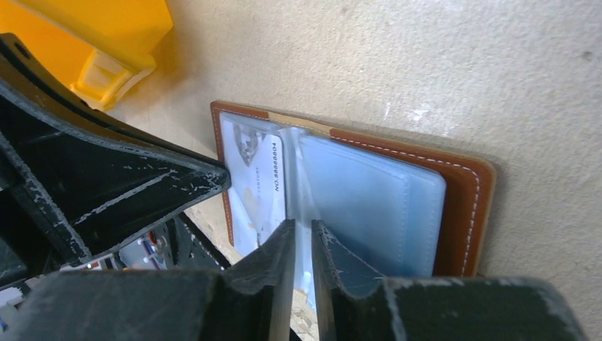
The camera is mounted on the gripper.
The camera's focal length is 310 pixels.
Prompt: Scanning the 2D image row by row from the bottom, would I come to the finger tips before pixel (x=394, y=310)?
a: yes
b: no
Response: b

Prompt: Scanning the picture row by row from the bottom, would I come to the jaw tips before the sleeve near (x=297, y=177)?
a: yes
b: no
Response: a

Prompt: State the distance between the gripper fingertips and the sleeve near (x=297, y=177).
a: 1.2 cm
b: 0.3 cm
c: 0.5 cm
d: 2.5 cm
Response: d

